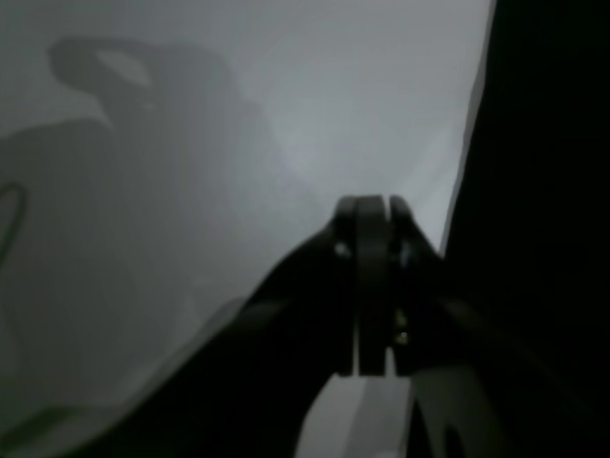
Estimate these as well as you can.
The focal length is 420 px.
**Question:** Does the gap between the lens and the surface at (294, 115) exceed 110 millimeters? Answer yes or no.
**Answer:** Yes.

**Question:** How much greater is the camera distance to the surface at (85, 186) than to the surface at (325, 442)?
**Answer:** The distance from the camera to the surface at (85, 186) exceeds that to the surface at (325, 442) by 37 millimeters.

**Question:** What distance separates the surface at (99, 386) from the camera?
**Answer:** Relative to the camera, the surface at (99, 386) sits at a depth of 213 millimeters.

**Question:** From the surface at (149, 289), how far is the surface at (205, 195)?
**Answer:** The distance of the surface at (149, 289) from the surface at (205, 195) is about 54 millimeters.

